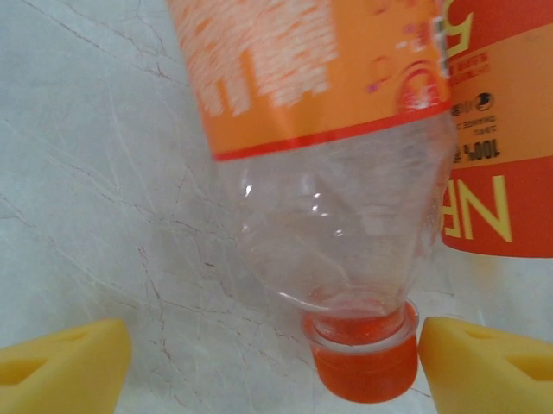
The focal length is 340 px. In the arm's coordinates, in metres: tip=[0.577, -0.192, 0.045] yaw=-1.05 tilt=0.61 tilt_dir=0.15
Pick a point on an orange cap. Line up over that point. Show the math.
Orange cap: at (377, 374)
Spot straight below the gripper: (261, 322)
Offset right in the image ≈ 0.025 m
Offset up in the image ≈ -0.009 m
Image right, in the arm's axes = (cos(yaw), sin(yaw)) = (cos(-1.05), sin(-1.05)) = (0.498, -0.867)
Image up, in the arm's axes = (-sin(yaw), cos(yaw)) = (0.867, 0.498)
Move = offset right × image right + offset up × image up = 0.025 × (0.498, -0.867) + (-0.009) × (0.867, 0.498) = (0.005, -0.026) m
New position = tip + move = (0.577, -0.192) + (0.005, -0.026) = (0.582, -0.218) m
Distance to move = √(0.005² + (-0.026)²) = 0.026 m
Already lined up (within 0.02 m)? 0.026 ≥ 0.02, so no
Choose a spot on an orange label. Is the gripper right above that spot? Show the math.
Orange label: at (290, 73)
Spot straight below the gripper: (261, 322)
Offset right in the image ≈ -0.006 m, after correcting for the viewing angle (in raw pixels, the point is right of the landing spot)
Offset up in the image ≈ 0.055 m
Image right, in the arm's axes = (cos(yaw), sin(yaw)) = (cos(-1.05), sin(-1.05)) = (0.498, -0.867)
Image up, in the arm's axes = (-sin(yaw), cos(yaw)) = (0.867, 0.498)
Move = offset right × image right + offset up × image up = -0.006 × (0.498, -0.867) + 0.055 × (0.867, 0.498) = (0.045, 0.033) m
New position = tip + move = (0.577, -0.192) + (0.045, 0.033) = (0.622, -0.159) m
Distance to move = √(0.045² + 0.033²) = 0.056 m
Lined up (within 0.02 m)? 0.056 ≥ 0.02, so no
